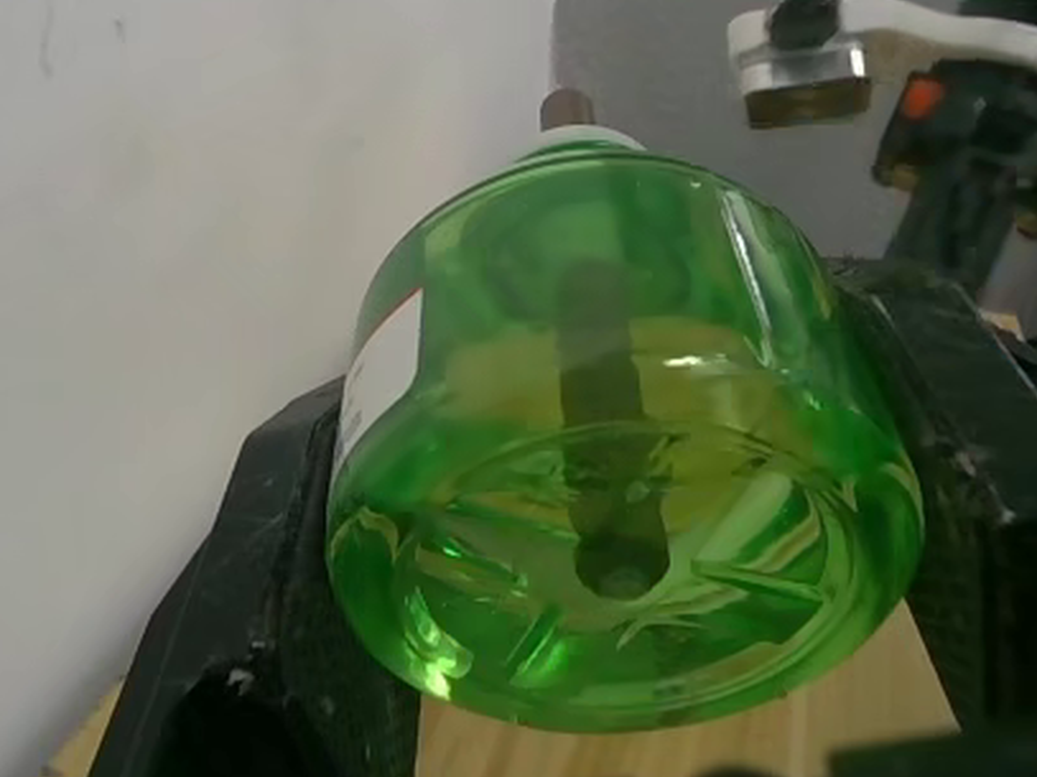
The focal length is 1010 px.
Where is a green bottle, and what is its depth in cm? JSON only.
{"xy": [625, 505], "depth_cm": 7.2}
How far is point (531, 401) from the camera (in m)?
0.07
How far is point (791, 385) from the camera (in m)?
0.07
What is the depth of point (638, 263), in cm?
7.4
